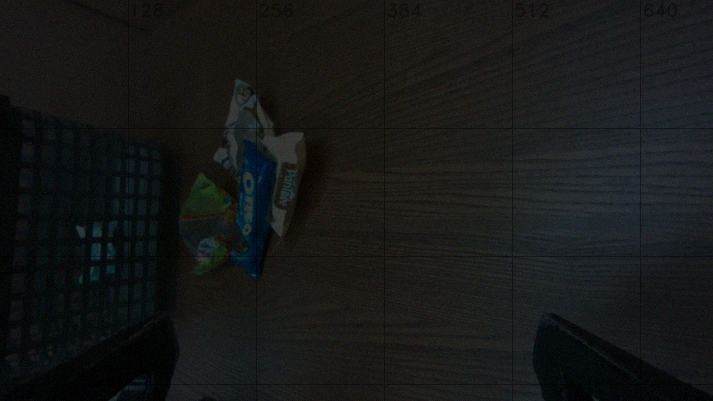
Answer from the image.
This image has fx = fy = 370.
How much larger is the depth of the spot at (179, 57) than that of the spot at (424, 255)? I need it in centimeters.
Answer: 35.6 centimetres behind.
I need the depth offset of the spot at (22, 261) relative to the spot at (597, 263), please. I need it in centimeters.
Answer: Approximately 21.3 centimetres.
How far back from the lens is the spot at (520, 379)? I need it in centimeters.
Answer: Roughly 32.7 centimetres.
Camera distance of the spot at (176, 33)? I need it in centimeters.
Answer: Its depth is about 76.4 centimetres.
